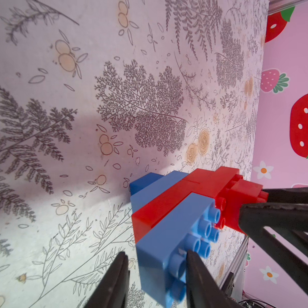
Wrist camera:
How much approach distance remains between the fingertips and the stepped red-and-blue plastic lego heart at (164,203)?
The stepped red-and-blue plastic lego heart at (164,203): 1.3 inches.
